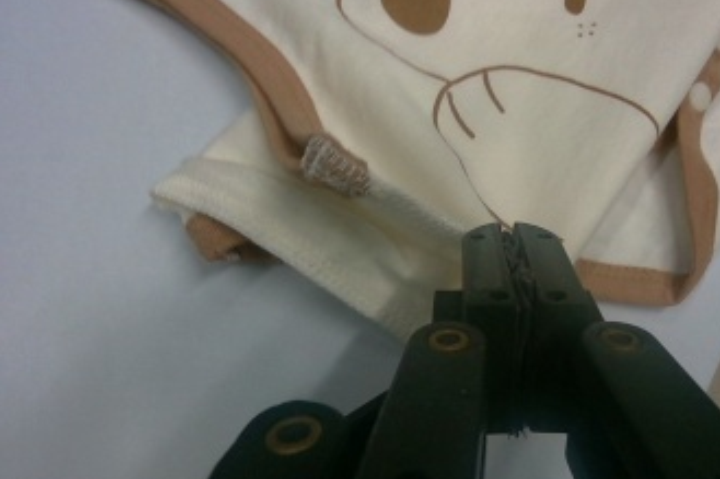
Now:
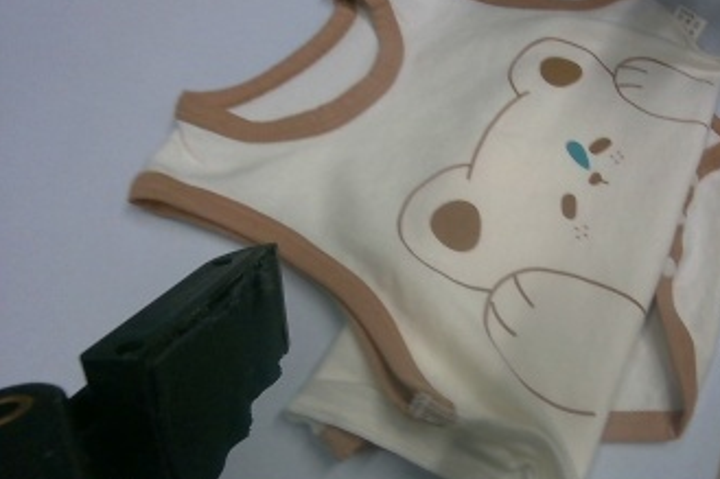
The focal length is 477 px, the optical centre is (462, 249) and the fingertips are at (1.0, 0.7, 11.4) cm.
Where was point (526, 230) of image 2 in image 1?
[510, 21]
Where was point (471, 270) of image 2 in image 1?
[427, 55]
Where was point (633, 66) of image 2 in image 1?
out of view
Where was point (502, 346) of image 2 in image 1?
[452, 143]
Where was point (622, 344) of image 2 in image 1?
[622, 160]
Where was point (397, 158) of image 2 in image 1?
out of view
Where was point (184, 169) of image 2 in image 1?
out of view
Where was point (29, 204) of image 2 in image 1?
out of view
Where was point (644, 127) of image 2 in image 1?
out of view
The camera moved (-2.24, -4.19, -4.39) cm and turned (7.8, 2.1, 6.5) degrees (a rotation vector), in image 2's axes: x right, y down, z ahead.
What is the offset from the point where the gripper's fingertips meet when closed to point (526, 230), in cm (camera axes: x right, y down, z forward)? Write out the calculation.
Same point in image 1: (510, 21)
Lens distortion: small
Corrected for the turn = (510, 21) rotated by (-7.8, -2.1, -6.5) degrees = (469, 94)
Shift in y = 94 - 230 = -136 px
Pixels from centre = 94 - 249 = -155 px
Depth = (focal length * move down - pixels from centre * move ahead) / shift = (477 * (-4.19) - (-155) * (-4.39)) / (-136) = (-1998.63 - 680.45) / (-136) = -2679.08 / (-136) = 19.7 cm
Right of the camera = (x - centre x) * depth / focal length = (526 - 462) * 19.7 / 477 = 2.6 cm
Down from the camera = (y - centre y) * depth / focal length = (230 - 249) * 19.7 / 477 = -0.8 cm
From the fingertips = (right, down, depth) - fingertips = (2.6, -0.8, 19.7) - (1.0, 0.7, 11.4) = (1.6, -1.5, 8.3) cm
Between the fingers? no
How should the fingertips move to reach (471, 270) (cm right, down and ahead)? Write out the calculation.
Same point in image 1: (427, 55)
Lens distortion: small
Corrected for the turn = (427, 55) rotated by (-7.8, -2.1, -6.5) degrees = (394, 132)
Shift in y = 132 - 270 = -138 px
Pixels from centre = 132 - 249 = -117 px
Depth = (focal length * move down - pixels from centre * move ahead) / shift = (477 * (-4.19) - (-117) * (-4.39)) / (-138) = (-1998.63 - 513.63) / (-138) = -2512.26 / (-138) = 18.2 cm
Right of the camera = (x - centre x) * depth / focal length = (471 - 462) * 18.2 / 477 = 0.3 cm
Down from the camera = (y - centre y) * depth / focal length = (270 - 249) * 18.2 / 477 = 0.8 cm
From the fingertips = (right, down, depth) - fingertips = (0.3, 0.8, 18.2) - (1.0, 0.7, 11.4) = (-0.7, 0.1, 6.8) cm
Between the fingers? no
